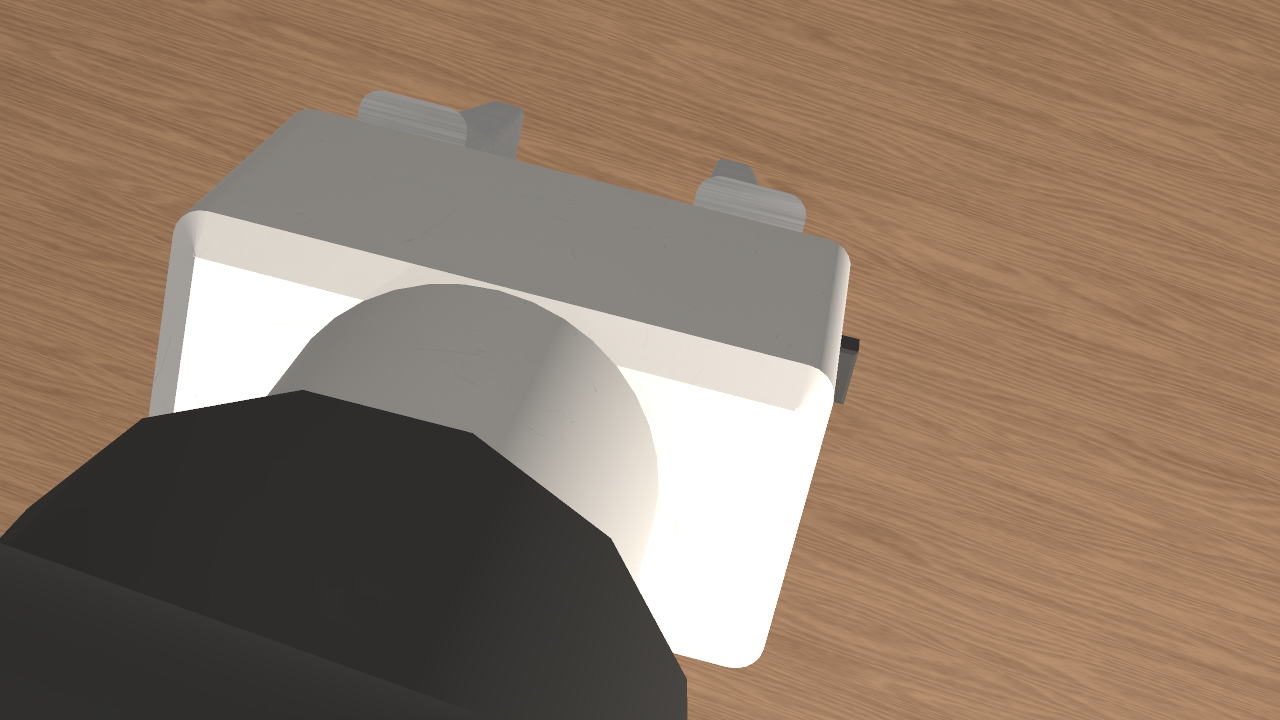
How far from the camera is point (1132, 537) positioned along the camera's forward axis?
4.328 feet

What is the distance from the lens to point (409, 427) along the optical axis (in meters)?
0.18

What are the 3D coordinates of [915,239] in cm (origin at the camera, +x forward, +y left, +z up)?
(133.6, -17.9, 7.8)

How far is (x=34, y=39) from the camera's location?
1.35 m

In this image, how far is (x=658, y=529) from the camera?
0.25 meters

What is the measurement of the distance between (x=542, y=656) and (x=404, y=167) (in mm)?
128

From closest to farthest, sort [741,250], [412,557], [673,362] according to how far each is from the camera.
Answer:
1. [412,557]
2. [673,362]
3. [741,250]

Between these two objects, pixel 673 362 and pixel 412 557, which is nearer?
pixel 412 557

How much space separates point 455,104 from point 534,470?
3.792 ft

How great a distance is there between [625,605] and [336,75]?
120.0cm

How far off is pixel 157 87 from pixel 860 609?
22.41 inches

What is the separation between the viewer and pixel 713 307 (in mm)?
256

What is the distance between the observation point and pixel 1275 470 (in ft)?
4.34

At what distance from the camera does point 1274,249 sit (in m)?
1.33

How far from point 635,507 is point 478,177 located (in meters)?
0.07

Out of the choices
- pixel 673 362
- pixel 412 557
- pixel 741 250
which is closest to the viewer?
pixel 412 557

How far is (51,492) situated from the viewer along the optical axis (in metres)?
0.19

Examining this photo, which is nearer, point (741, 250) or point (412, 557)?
point (412, 557)

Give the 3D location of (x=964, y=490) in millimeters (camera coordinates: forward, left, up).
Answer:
(1322, -209, -84)

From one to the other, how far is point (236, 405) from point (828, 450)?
115.4cm

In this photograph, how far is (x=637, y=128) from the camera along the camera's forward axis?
1.34 m

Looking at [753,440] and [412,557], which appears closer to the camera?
[412,557]

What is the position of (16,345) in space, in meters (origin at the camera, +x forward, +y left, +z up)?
(1.331, 0.404, 0.009)
